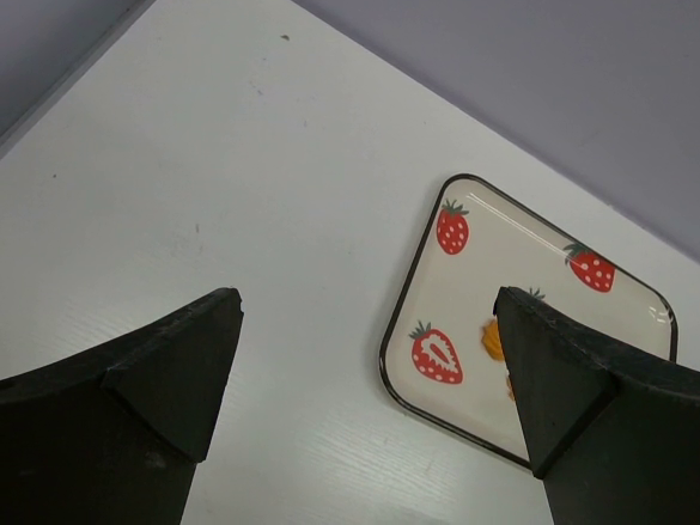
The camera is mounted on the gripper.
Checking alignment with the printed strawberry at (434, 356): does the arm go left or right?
Should be right.

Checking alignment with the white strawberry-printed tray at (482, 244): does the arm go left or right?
Should be right.

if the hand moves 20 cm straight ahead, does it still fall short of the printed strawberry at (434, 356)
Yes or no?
no

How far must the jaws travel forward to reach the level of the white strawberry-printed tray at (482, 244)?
23.9 cm.

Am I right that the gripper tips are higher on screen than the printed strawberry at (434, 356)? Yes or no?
Yes.

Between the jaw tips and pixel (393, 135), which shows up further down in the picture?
In the picture, the jaw tips appear further down.

